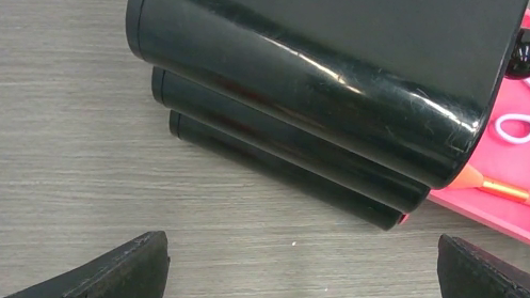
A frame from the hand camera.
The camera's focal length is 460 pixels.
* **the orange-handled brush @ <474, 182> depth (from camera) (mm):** 330
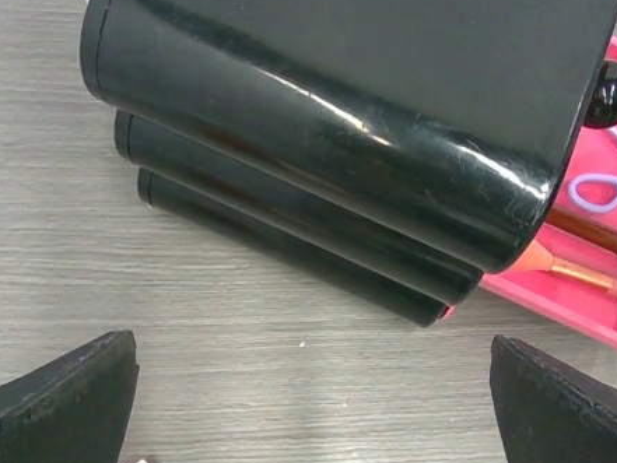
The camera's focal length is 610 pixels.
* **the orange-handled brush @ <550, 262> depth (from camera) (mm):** 329
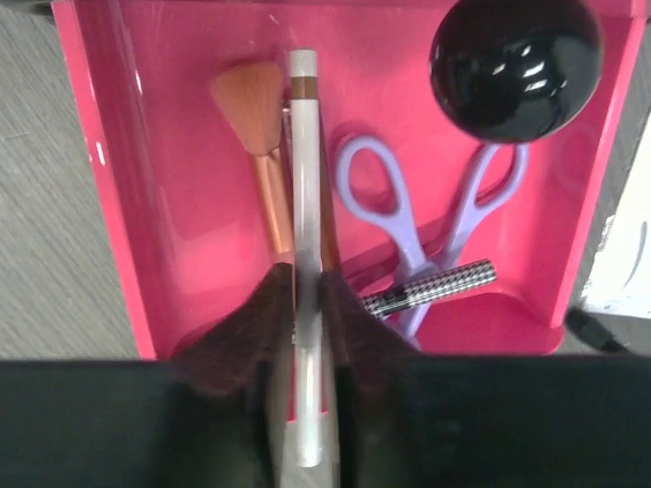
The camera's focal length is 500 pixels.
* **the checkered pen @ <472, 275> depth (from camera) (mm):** 190
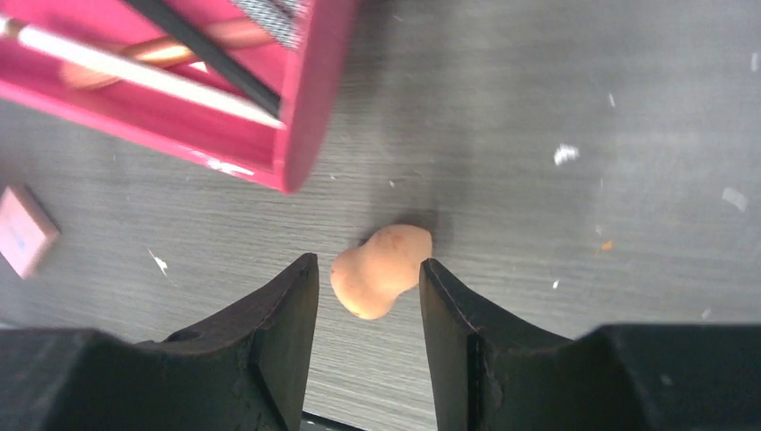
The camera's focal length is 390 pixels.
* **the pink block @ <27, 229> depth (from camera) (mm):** 325
